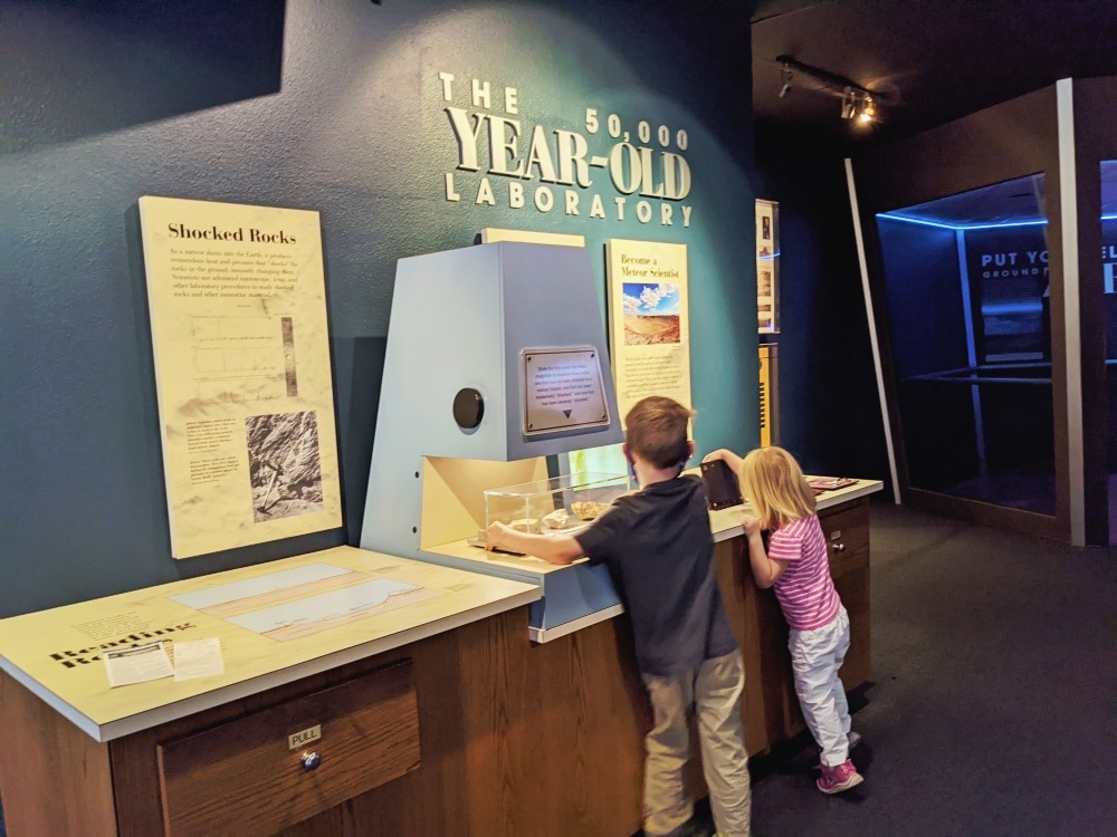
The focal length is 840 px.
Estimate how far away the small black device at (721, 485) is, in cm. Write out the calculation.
Endpoints: (716, 460), (727, 508)
True span ≈ 16.5 cm
Span in the image = sqrt((727 - 716)^2 + (508 - 460)^2) = 49 px
Depth = focal length * true span / span in the image = 840 * 16.5 / 49 = 282.9 cm
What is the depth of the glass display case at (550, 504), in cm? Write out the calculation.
Endpoints: (484, 509), (635, 487)
True span ≈ 41.6 cm
Span in the image = sqrt((635 - 484)^2 + (509 - 487)^2) = 153 px
Depth = focal length * true span / span in the image = 840 * 41.6 / 153 = 228.4 cm
